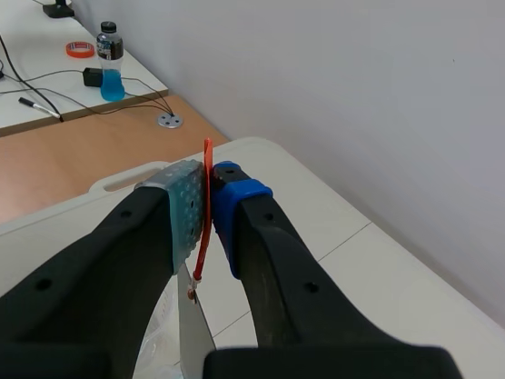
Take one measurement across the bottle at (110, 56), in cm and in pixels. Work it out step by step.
True size ≈ 22.3 cm
Edge pixels: (108, 21), (114, 100)
Size in pixels = sqrt((114 - 108)^2 + (100 - 21)^2) = 79 px
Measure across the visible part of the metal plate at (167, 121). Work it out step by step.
True size ≈ 7.3 cm
Edge pixels: (157, 120), (182, 122)
Size in pixels = sqrt((182 - 157)^2 + (122 - 120)^2) = 25 px
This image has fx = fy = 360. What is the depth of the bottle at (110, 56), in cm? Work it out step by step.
Distance = focal length * true size / size in pixels = 360 * 22.3 / 79 = 101.6 cm
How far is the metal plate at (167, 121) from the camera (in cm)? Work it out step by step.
Distance = focal length * true size / size in pixels = 360 * 7.3 / 25 = 105.1 cm
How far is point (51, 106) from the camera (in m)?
0.98
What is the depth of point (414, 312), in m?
0.47
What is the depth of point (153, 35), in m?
1.15
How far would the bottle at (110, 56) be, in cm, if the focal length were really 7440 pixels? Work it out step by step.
Distance = focal length * true size / size in pixels = 7440 * 22.3 / 79 = 2100.2 cm
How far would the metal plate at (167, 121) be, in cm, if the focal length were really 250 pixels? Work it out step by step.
Distance = focal length * true size / size in pixels = 250 * 7.3 / 25 = 73.0 cm
